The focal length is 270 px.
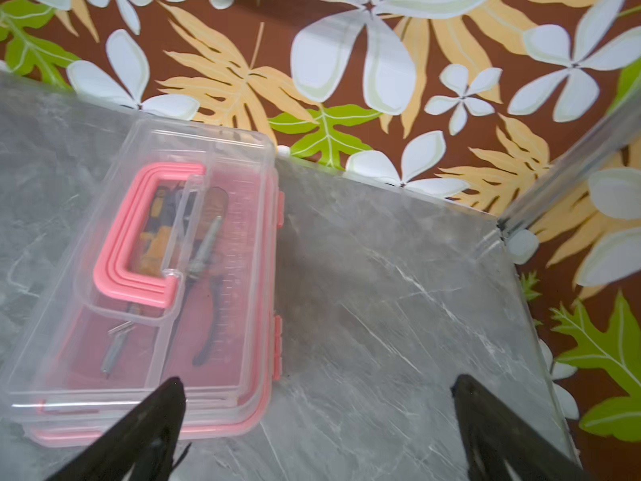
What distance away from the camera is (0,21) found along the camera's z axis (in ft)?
1.353

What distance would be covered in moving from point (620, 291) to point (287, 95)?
52.6 centimetres

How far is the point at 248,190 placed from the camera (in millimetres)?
294

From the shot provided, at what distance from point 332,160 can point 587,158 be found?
395 millimetres

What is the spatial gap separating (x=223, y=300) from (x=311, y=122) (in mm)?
335

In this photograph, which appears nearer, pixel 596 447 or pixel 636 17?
pixel 636 17

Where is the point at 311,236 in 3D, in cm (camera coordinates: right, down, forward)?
(-1.3, -0.6, 39.5)

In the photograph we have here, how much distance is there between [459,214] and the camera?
49.8 centimetres

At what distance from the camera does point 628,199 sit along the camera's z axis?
1.207ft

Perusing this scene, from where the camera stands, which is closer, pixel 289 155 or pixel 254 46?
pixel 254 46

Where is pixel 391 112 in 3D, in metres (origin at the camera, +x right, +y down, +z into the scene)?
(0.112, -0.191, 0.430)

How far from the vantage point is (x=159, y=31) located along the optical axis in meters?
0.392

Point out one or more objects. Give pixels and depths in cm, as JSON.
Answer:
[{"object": "yellow-black screwdriver", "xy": [154, 225], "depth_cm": 22.4}]

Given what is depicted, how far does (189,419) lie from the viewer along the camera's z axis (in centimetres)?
16.5

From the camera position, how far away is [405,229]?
44.6 cm

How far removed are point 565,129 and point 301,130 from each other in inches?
16.07

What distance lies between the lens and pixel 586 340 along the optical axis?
0.377m

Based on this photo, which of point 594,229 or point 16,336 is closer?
point 16,336
